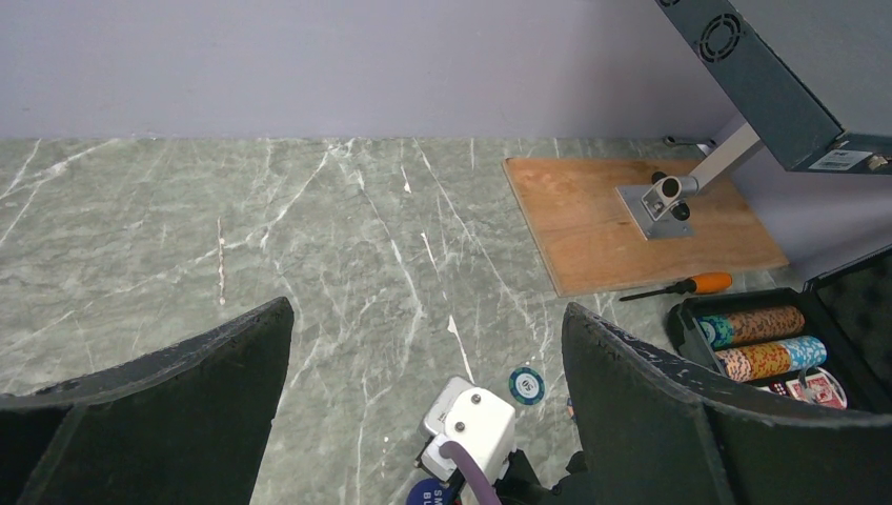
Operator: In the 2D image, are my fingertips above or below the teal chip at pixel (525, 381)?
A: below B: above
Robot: B
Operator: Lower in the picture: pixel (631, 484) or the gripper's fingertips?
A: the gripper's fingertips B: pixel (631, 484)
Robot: B
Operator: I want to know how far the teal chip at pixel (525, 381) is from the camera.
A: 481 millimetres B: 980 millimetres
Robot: A
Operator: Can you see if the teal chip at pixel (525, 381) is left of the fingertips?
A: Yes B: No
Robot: B
